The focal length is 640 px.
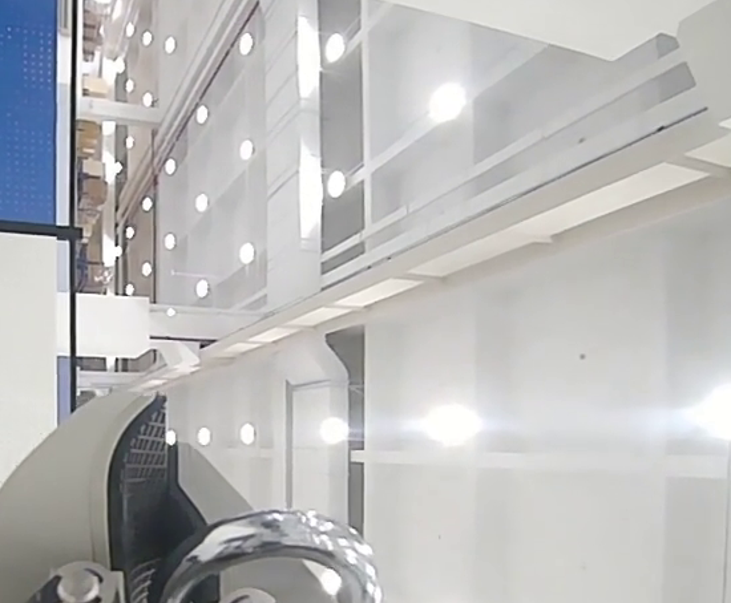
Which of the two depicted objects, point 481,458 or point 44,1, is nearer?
point 44,1

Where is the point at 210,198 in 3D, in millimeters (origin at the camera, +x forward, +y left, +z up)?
(9670, 2231, 1540)

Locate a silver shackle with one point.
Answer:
(266,545)

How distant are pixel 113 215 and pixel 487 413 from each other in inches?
241.06

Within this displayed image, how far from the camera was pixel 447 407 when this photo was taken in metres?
7.372

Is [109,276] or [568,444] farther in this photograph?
[109,276]

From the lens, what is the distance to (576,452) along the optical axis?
6.254 meters

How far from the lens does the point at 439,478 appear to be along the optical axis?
290.99 inches

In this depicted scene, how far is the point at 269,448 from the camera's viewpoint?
9514mm

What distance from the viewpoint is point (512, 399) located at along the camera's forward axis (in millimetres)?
6770

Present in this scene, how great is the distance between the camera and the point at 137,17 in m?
9.113

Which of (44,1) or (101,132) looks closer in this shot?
(44,1)

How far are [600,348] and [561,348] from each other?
35.3cm

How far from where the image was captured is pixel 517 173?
6373mm

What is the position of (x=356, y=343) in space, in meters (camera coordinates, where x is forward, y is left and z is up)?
(8.506, 0.096, -0.521)

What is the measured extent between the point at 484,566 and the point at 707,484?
239.1 cm

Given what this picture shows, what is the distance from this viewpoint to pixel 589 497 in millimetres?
6101

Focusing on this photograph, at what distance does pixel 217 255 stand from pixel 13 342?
6.843 metres
